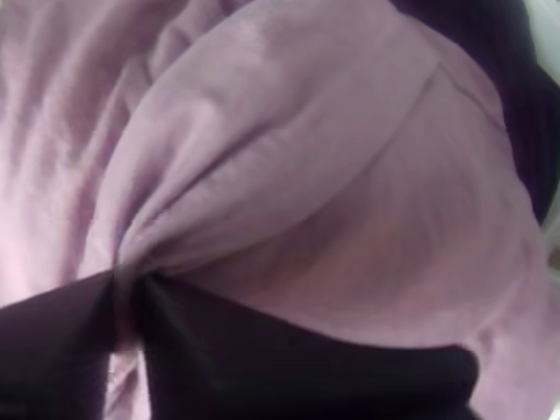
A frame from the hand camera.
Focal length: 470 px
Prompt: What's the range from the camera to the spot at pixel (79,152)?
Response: ~10.9 centimeters

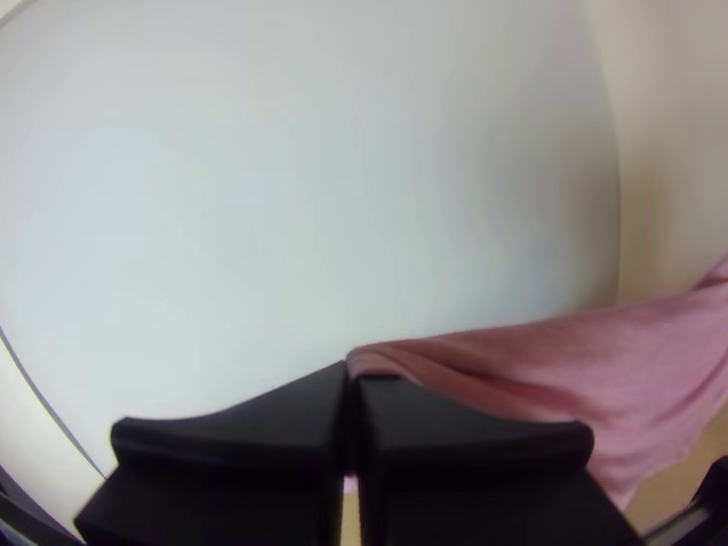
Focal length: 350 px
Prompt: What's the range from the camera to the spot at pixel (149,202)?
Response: ~56.6 centimeters

